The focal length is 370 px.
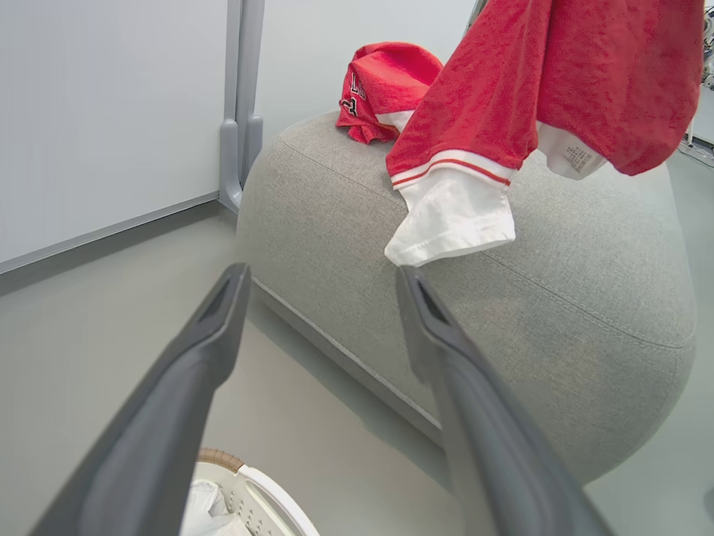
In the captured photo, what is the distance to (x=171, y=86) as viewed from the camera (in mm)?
545

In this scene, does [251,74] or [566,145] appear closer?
[566,145]

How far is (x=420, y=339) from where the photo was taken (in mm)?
86

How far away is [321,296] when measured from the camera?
46.9 centimetres

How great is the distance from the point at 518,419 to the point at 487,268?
12.59 inches

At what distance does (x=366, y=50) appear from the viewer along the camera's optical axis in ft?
1.493

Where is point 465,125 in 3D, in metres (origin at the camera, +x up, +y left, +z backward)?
(0.118, -0.089, -0.304)

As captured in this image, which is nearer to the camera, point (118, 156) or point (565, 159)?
point (565, 159)

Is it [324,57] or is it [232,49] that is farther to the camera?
[324,57]

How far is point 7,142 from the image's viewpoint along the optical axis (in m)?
0.399

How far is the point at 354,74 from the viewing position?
43.2cm

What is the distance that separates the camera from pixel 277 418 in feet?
1.678

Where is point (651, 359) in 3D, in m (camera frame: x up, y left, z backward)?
(-0.080, -0.255, -0.337)

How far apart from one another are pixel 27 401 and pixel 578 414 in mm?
638

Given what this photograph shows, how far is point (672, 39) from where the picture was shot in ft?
0.801

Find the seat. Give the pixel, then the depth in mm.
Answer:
[580, 327], 348 mm

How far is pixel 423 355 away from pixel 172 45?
2.092ft

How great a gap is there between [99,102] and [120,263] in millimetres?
292
